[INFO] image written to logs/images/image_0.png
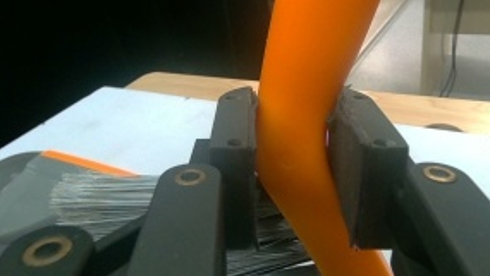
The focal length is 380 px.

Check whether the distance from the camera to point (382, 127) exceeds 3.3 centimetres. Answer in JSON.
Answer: {"answer": true}
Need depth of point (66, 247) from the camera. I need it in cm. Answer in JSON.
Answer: {"answer_cm": 6.1}
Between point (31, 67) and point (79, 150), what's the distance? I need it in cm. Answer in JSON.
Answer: {"answer_cm": 83.6}
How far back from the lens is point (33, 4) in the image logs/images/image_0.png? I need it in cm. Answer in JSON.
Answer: {"answer_cm": 115.3}
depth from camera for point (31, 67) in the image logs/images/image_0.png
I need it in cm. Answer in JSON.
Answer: {"answer_cm": 117.6}
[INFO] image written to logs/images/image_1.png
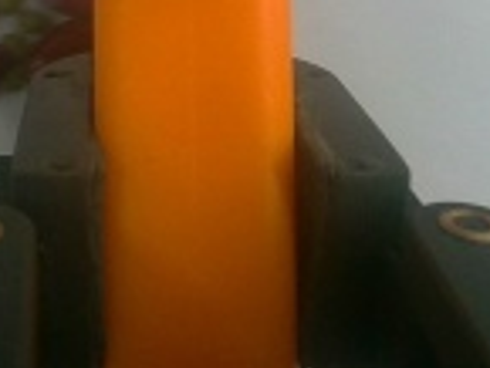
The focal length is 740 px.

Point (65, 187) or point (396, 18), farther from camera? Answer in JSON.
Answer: {"answer": "point (396, 18)"}
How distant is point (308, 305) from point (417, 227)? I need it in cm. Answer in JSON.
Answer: {"answer_cm": 1.3}
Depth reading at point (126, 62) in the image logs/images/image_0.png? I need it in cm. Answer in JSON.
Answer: {"answer_cm": 152.4}
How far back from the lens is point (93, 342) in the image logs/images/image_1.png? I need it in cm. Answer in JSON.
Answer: {"answer_cm": 7.0}
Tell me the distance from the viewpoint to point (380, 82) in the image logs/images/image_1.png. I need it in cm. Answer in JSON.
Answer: {"answer_cm": 16.2}
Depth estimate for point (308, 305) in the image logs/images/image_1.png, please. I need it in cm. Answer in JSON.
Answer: {"answer_cm": 7.7}
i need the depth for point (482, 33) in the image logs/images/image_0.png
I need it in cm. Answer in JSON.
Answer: {"answer_cm": 131.6}
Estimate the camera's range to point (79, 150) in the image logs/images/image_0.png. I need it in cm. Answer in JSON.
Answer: {"answer_cm": 50.5}
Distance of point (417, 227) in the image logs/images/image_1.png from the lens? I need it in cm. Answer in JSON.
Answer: {"answer_cm": 7.2}
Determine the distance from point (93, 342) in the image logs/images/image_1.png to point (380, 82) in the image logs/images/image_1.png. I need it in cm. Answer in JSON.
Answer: {"answer_cm": 10.8}
